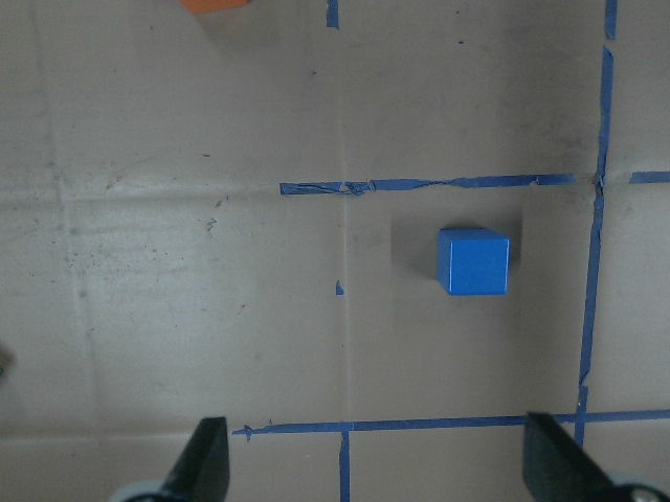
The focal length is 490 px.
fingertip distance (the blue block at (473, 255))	10 inches
